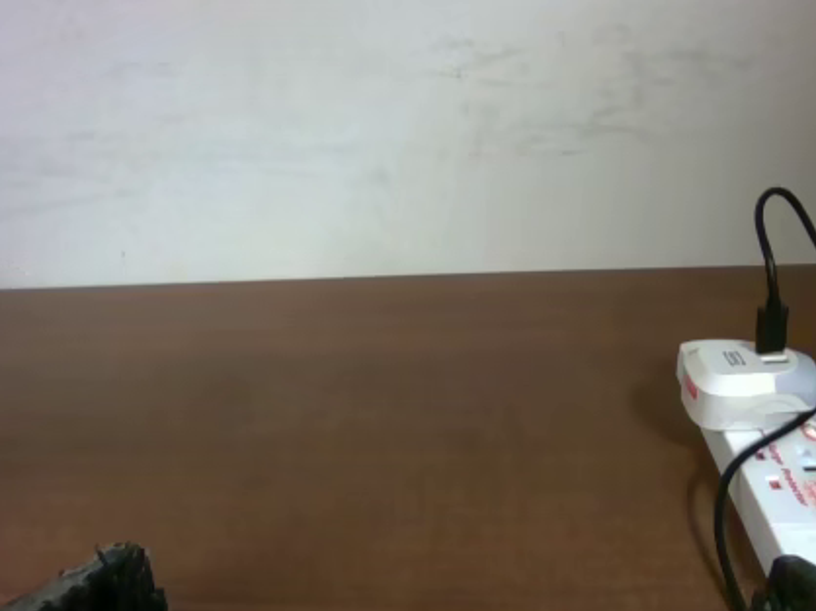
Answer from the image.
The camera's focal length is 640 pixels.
The TCP must translate sideways to align with the white adapter seen at (813,508), by 6 in right.
To be level with the white adapter seen at (813,508), the gripper must still advance 7 in.
